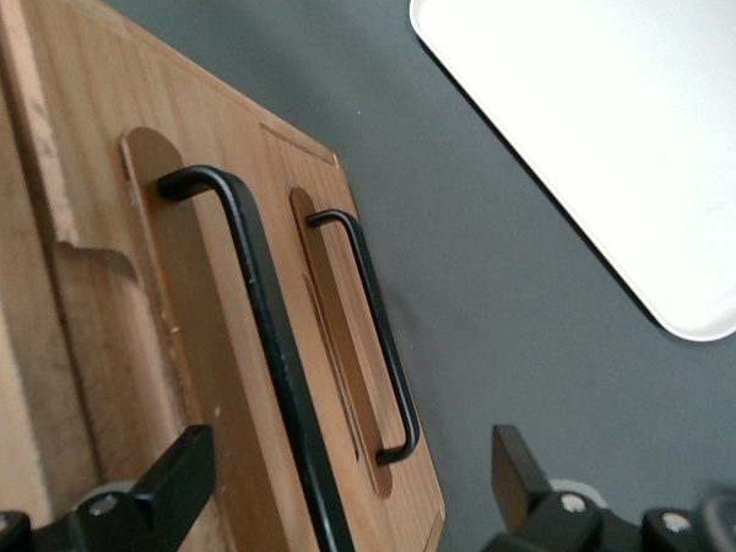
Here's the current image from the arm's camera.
### How far into the scene is pixel (96,314), counting from the camera?
15.0 centimetres

### I'm wondering how far pixel (69,199) is from the thin black handle at (268,333).
7.5 centimetres

### Less than 8 centimetres between the lens and the thin black handle at (268,333)?
No

### distance camera pixel (426,38)
41.3 centimetres

### is pixel (188,120) more distant from the lens than pixel (69,199)
Yes

### From the camera's point of view, is pixel (654,471) or pixel (80,243) farther away?
Pixel (654,471)

### what depth is pixel (467,447) at
42.3 centimetres

